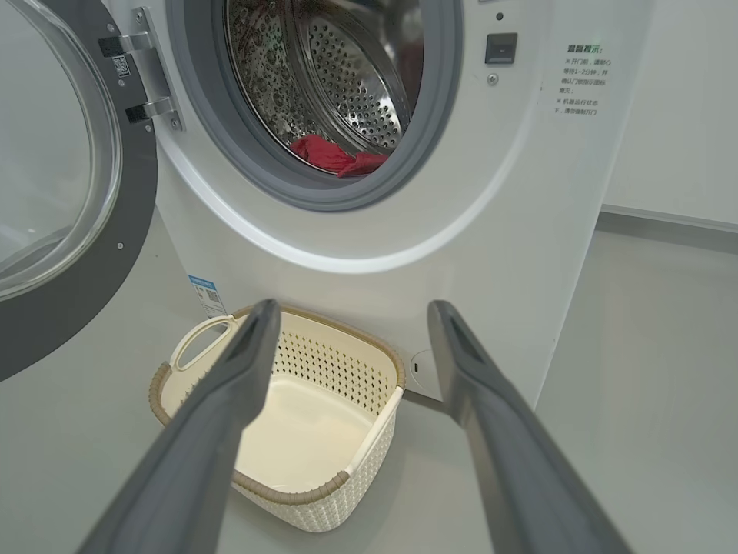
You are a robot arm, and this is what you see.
1. Depth of the basket at (307, 500) from the viewer (inches)? Digits only.
13.5
2. Where along the depth axis is the white wall at (730, 115), counting from the camera (inches)? Digits only.
27.6
3. is the door hinge at (147, 77) behind the spot at pixel (493, 184) depth-wise
yes
4. Tell which is farther away: the spot at pixel (223, 225) or the spot at pixel (704, 191).
spot at pixel (704, 191)
